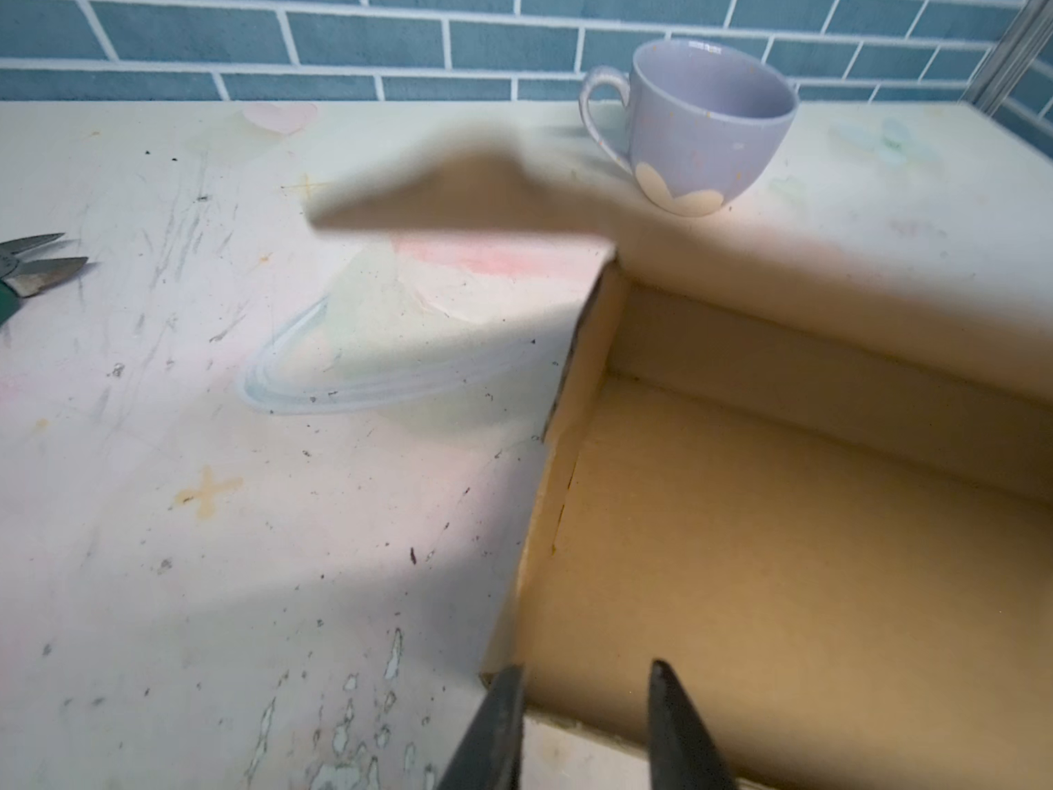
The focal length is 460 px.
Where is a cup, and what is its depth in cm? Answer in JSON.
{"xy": [709, 127], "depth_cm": 29.2}
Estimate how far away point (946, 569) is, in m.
0.212
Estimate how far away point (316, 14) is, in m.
0.365
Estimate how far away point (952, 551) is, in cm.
21.8
